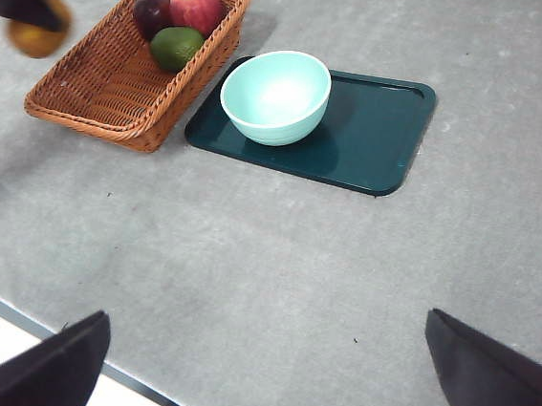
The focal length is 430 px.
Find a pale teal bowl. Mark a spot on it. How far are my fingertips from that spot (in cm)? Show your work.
Where the fingertips would meet: pixel (271, 323), depth: about 12.3 cm
Pale teal bowl: pixel (273, 96), depth: about 51.0 cm
Ahead = object depth - fingertip depth = 51.0 - 12.3 = 38.7 cm
Right of the fingertips: about 0.6 cm
Down from the fingertips: about -17.6 cm
Total distance = sqrt(ahead^2 + right^2 + down^2) = sqrt(38.7^2 + 0.6^2 + (-17.6)^2) = 42.5 cm
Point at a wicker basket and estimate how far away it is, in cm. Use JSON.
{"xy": [108, 92], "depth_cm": 59.2}
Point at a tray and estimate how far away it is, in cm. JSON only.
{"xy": [360, 149], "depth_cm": 46.8}
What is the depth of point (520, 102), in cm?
46.8
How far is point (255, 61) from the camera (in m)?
0.49
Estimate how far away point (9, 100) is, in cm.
63.8
